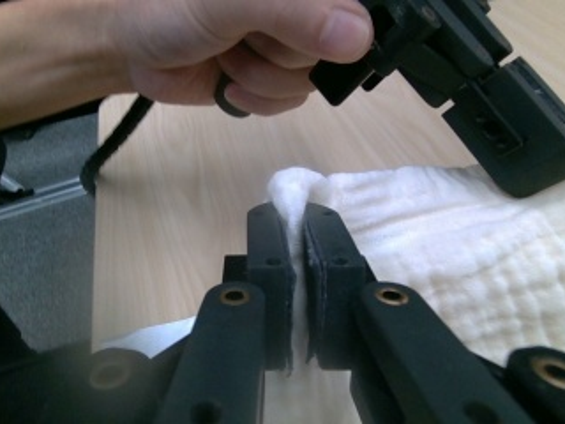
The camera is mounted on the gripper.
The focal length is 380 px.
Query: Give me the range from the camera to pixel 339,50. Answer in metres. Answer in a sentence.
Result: Relative to the camera, pixel 339,50 sits at a depth of 0.125 m.
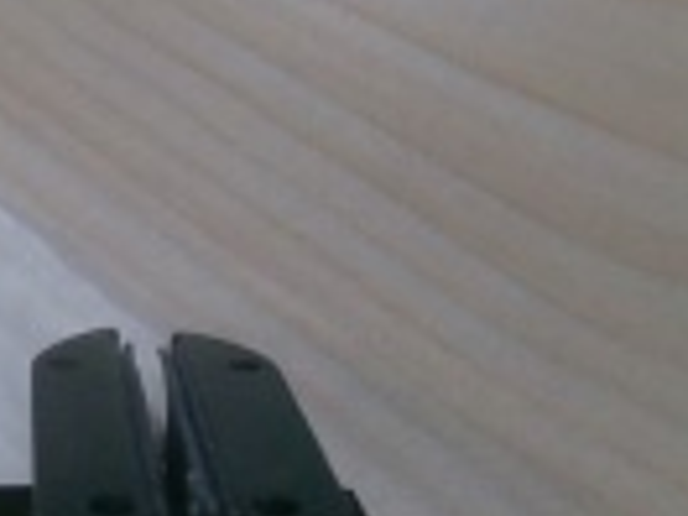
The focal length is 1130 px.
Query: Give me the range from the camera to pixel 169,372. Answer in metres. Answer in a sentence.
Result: Relative to the camera, pixel 169,372 sits at a depth of 0.096 m.
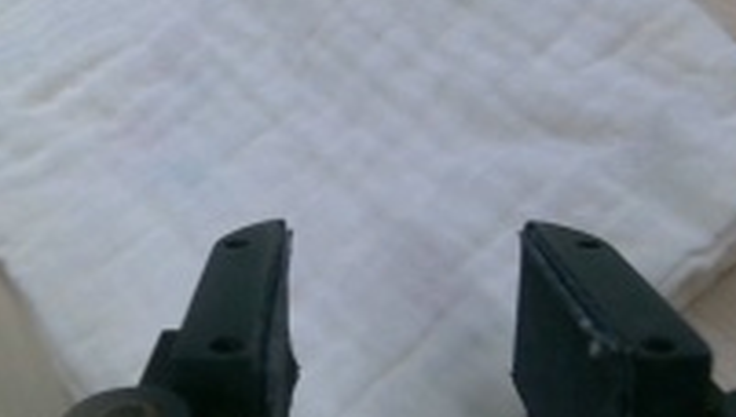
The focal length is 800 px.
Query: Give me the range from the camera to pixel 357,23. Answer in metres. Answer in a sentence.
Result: Relative to the camera, pixel 357,23 sits at a depth of 0.190 m.
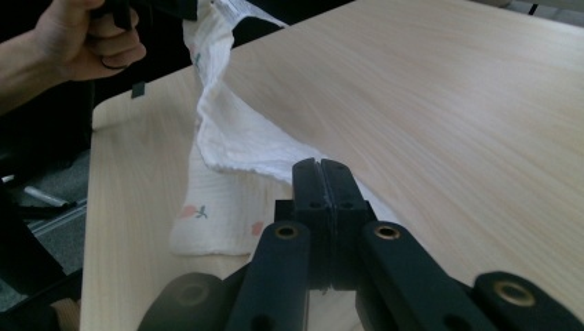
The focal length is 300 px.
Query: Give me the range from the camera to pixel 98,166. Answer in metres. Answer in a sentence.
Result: Relative to the camera, pixel 98,166 sits at a depth of 0.355 m.
